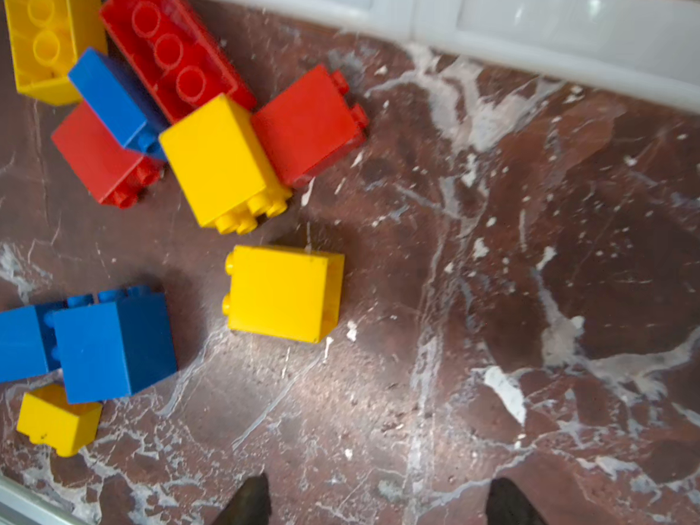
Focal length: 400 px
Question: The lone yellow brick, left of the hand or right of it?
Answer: Pretty sure it's left.

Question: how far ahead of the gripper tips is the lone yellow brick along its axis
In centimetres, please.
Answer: About 7.5 centimetres, forward only.

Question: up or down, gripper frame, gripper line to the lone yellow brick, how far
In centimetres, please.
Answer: Should be 0.8 centimetres up.

